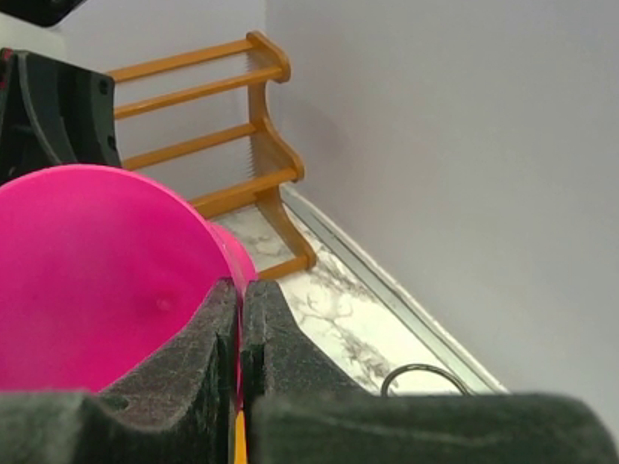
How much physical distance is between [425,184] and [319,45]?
247 millimetres

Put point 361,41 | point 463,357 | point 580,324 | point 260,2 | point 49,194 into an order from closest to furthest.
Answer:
point 49,194 < point 580,324 < point 361,41 < point 463,357 < point 260,2

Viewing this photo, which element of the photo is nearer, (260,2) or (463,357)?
(463,357)

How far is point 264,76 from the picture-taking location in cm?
72.3

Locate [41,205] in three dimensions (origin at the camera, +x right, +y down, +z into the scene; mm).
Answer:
(-72, -7, 153)

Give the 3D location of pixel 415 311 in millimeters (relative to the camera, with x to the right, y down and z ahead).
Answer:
(147, 110, 839)

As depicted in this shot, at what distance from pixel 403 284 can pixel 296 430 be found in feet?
2.759

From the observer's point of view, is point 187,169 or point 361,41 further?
point 187,169

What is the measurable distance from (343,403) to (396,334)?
2.590 ft

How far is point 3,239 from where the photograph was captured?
15.4 centimetres

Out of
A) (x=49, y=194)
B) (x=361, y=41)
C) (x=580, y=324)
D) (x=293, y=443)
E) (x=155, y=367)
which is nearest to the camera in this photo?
(x=293, y=443)

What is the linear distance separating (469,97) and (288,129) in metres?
0.397

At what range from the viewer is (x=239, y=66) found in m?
0.805

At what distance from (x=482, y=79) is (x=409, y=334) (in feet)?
1.180

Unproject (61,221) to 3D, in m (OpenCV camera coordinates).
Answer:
(-0.069, -0.003, 0.158)

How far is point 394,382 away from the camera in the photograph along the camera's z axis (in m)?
0.750

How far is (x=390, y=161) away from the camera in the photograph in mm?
780

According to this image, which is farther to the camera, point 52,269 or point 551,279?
point 551,279

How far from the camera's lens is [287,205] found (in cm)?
100.7

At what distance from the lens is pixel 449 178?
69.7cm

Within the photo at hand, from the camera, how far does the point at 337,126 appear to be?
2.784 ft

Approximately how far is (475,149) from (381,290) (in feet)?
0.953

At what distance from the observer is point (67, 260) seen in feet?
0.540
